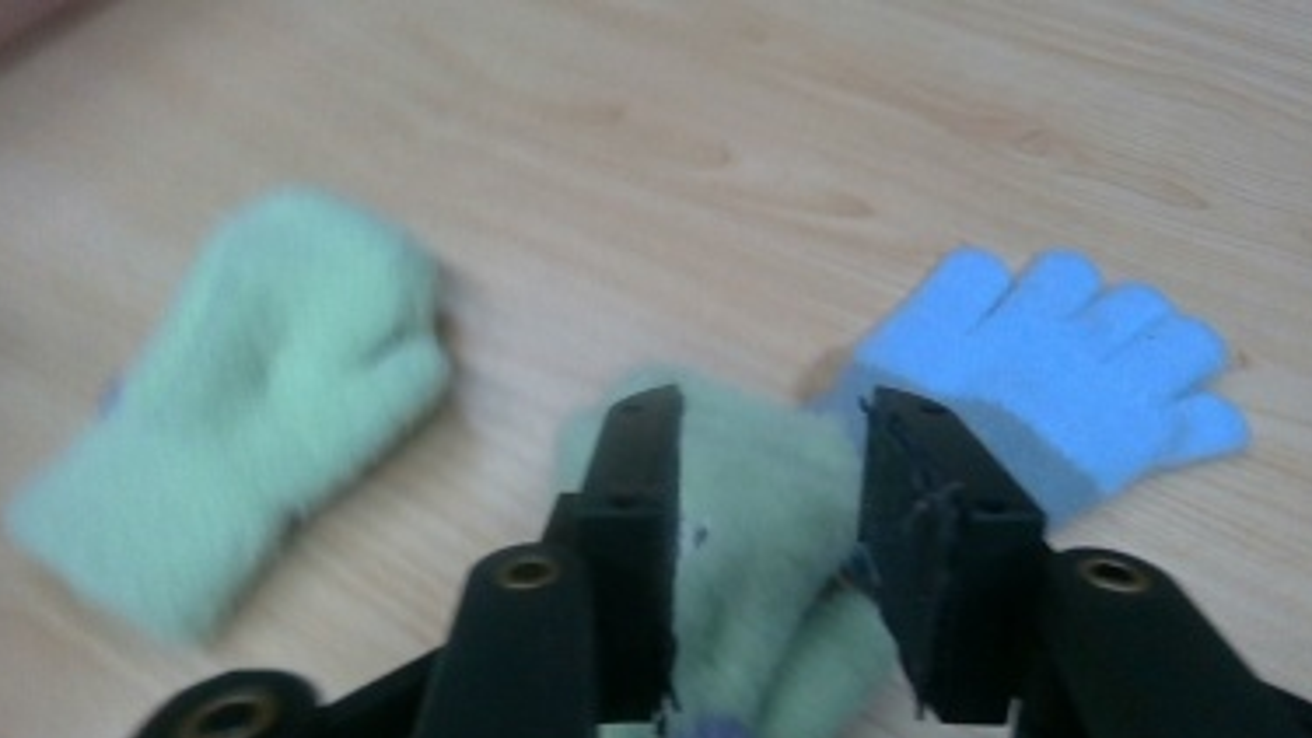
If you measured the green mitten at column 288, row 372 with a tape, what would you get along its longest side?
(A) 108 mm
(B) 199 mm
Answer: A
From the camera, how far is the green mitten at column 288, row 372?
(A) 55 mm
(B) 101 mm
(C) 185 mm
Answer: C
